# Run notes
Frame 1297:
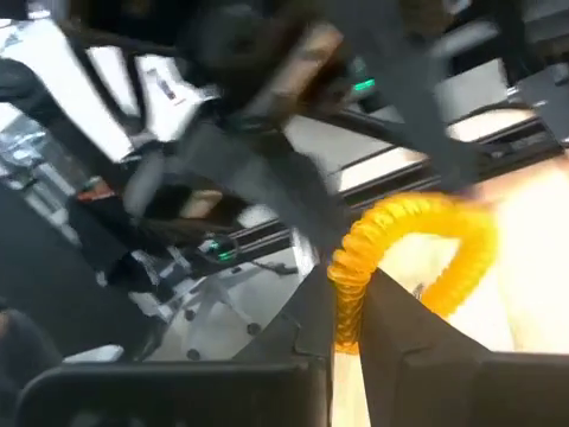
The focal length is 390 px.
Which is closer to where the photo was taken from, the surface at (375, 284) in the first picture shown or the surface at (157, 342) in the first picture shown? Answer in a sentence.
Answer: Of the surface at (375, 284) in the first picture shown and the surface at (157, 342) in the first picture shown, nearest the camera position is the surface at (375, 284) in the first picture shown.
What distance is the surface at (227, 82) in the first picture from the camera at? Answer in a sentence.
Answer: The distance between the camera and the surface at (227, 82) in the first picture comes out to 5.7 in.
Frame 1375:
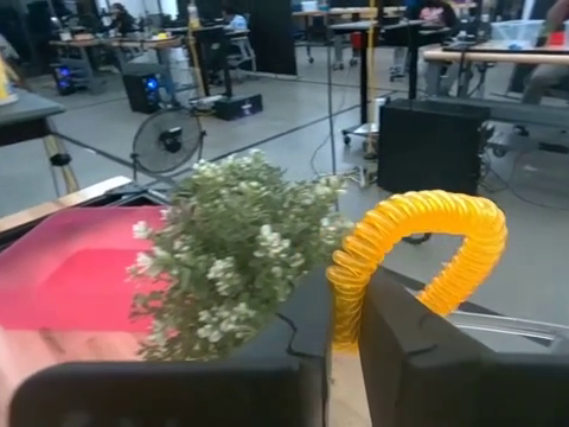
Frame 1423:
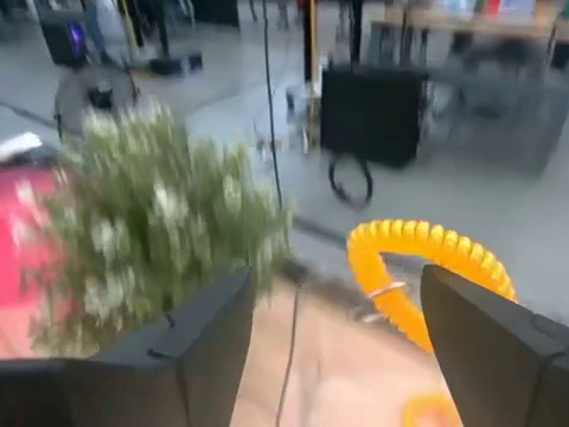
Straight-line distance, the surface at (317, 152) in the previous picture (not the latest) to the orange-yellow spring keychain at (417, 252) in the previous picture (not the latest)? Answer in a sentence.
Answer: The surface at (317, 152) in the previous picture (not the latest) and the orange-yellow spring keychain at (417, 252) in the previous picture (not the latest) sit about 62.3 in from each other.
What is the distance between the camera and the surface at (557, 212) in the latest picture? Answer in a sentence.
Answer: Measured from the camera, the surface at (557, 212) in the latest picture is 77.7 in away.
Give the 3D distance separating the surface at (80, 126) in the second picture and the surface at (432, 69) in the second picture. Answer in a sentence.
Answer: Measured point to point, the surface at (80, 126) in the second picture and the surface at (432, 69) in the second picture are 154.1 in apart.
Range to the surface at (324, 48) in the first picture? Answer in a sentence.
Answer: Seen from the camera, the surface at (324, 48) in the first picture lies at a depth of 5.5 in.
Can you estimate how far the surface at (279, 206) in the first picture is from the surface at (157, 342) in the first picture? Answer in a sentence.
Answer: The actual distance between the surface at (157, 342) in the first picture and the surface at (279, 206) in the first picture is close to 92.5 in.
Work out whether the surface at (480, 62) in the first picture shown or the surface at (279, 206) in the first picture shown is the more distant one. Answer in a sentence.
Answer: Of the surface at (480, 62) in the first picture shown and the surface at (279, 206) in the first picture shown, the one farther from the camera is the surface at (480, 62) in the first picture shown.
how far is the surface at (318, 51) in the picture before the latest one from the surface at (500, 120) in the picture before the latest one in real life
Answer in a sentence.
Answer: The surface at (500, 120) in the picture before the latest one and the surface at (318, 51) in the picture before the latest one sit about 167.5 in from each other.
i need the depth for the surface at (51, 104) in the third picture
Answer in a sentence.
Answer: From the lens, the surface at (51, 104) in the third picture is about 135.2 in away.
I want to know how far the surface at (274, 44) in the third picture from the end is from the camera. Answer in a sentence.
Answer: The camera sees the surface at (274, 44) in the third picture from the end at a depth of 5.4 in.
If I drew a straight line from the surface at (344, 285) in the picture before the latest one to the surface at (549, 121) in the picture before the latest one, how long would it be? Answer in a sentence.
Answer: The 3D distance between the surface at (344, 285) in the picture before the latest one and the surface at (549, 121) in the picture before the latest one comes to 101.4 in.
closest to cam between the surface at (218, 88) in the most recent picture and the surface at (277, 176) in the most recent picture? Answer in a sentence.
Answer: Depth-wise, of the surface at (218, 88) in the most recent picture and the surface at (277, 176) in the most recent picture, the nearer is the surface at (277, 176) in the most recent picture.
